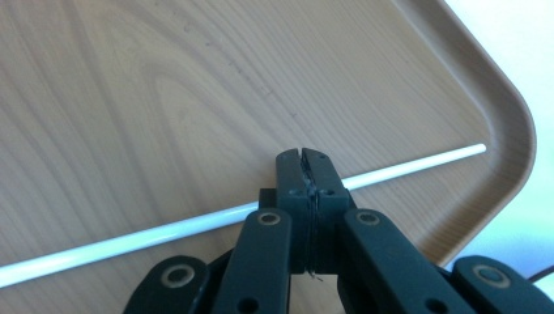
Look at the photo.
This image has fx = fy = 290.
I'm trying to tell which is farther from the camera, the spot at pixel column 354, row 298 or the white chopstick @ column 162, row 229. white chopstick @ column 162, row 229
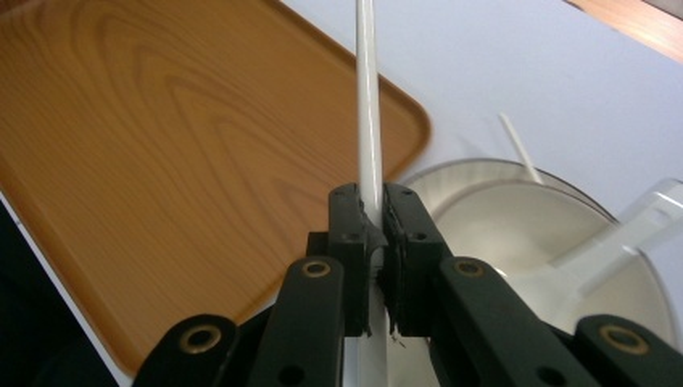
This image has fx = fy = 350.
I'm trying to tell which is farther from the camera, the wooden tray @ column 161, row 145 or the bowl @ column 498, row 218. wooden tray
